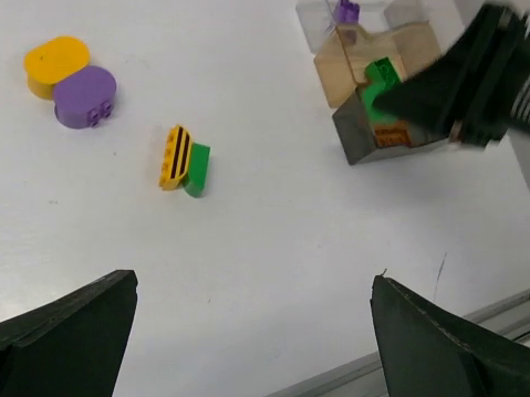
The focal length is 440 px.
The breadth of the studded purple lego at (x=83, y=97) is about 2.6 inches.
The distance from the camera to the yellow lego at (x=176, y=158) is 17.0 inches.
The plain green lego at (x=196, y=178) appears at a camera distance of 17.2 inches.
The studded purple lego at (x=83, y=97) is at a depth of 16.2 inches.
